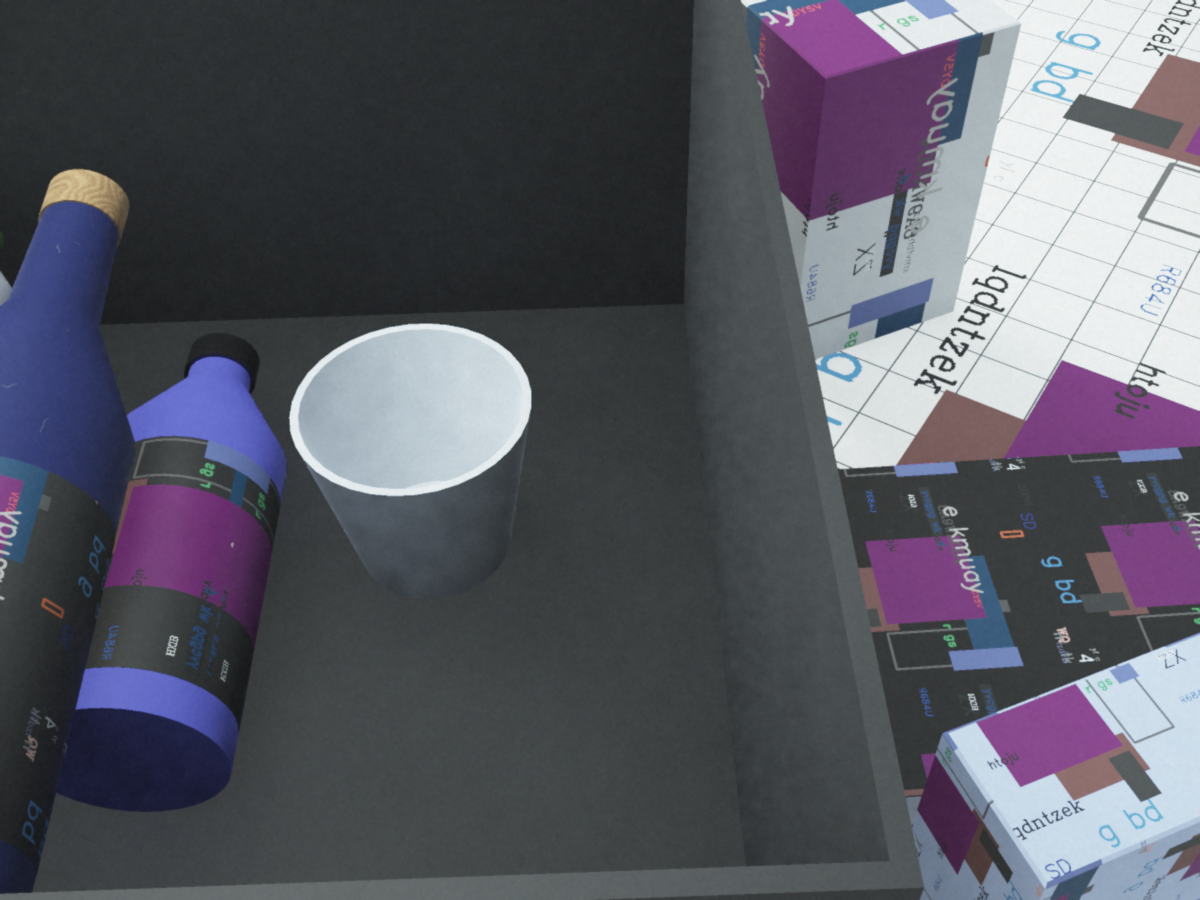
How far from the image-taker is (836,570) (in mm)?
252

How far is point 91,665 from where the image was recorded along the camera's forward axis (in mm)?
417

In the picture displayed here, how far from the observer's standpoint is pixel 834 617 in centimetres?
25.4

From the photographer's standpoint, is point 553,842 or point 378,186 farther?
point 378,186

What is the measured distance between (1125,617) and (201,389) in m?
0.363

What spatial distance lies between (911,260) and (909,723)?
23.7 cm

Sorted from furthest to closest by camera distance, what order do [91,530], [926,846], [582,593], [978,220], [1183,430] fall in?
[978,220]
[1183,430]
[582,593]
[91,530]
[926,846]

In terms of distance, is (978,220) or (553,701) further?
(978,220)

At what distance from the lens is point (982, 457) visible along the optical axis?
56.7cm

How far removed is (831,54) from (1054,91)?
31.9 centimetres

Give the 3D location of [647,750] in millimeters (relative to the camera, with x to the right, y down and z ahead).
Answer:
(17, 109, 469)

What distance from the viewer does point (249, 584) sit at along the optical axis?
46.9 centimetres

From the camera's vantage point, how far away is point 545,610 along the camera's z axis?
20.19 inches

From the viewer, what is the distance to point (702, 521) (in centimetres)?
54.2

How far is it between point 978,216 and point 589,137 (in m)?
0.237

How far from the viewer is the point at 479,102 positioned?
550mm

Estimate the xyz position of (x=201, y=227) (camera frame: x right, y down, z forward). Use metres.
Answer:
(-0.184, -0.102, 0.594)

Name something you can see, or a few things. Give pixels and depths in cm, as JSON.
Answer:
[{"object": "cup", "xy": [416, 438], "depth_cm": 54.0}, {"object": "box", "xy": [880, 149], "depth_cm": 53.3}]
